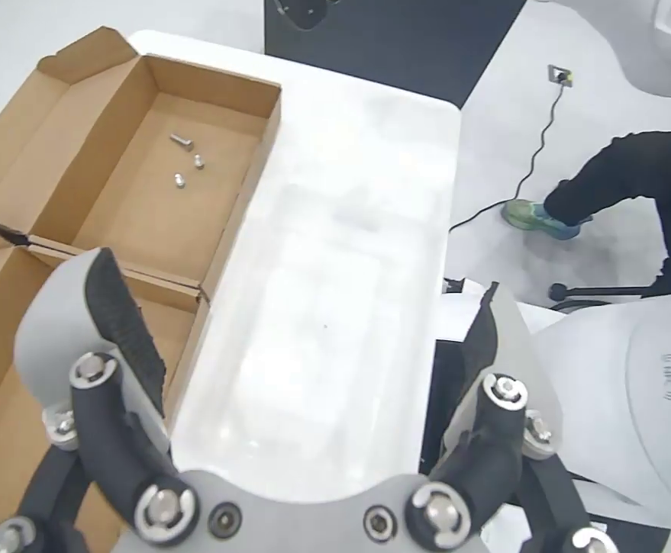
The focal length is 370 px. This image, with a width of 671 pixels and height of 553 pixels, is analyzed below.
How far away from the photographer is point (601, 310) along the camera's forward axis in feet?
1.38

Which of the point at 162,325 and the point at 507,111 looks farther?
the point at 507,111

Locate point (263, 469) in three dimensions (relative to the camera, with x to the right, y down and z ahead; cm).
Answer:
(-7.8, 21.1, 39.3)

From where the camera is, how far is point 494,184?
4.876 feet

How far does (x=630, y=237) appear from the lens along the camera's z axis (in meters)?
1.48

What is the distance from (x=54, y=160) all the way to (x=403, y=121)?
0.52 m

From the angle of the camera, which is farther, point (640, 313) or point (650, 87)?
point (650, 87)

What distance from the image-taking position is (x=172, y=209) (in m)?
0.49

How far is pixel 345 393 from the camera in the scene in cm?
43.7

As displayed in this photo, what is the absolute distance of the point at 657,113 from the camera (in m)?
1.83

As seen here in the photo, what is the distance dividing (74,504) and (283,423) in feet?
1.18

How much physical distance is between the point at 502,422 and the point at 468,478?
17 millimetres

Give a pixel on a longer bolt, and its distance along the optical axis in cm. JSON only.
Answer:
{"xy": [183, 143], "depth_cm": 51.6}

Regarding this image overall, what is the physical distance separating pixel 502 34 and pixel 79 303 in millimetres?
1320

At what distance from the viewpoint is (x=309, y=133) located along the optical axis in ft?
1.86

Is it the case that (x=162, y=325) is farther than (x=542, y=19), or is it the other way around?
(x=542, y=19)

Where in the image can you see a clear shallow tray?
(315,204)

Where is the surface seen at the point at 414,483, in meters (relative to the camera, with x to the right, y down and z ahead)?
(0.014, 0.036, 0.065)

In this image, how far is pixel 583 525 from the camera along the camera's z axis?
0.237 ft
